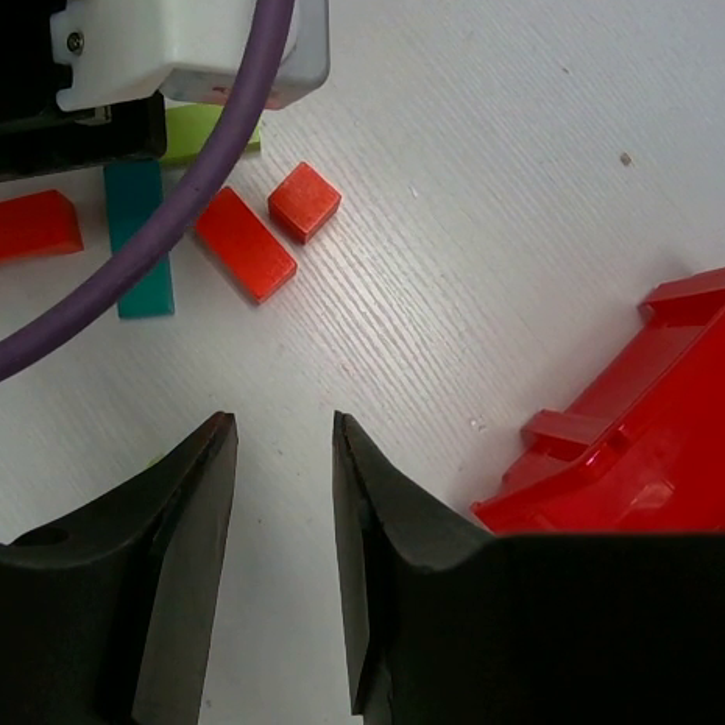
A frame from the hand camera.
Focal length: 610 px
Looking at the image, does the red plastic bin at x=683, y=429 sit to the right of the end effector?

Yes.

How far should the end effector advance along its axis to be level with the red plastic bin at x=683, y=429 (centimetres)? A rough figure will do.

About 9 cm.

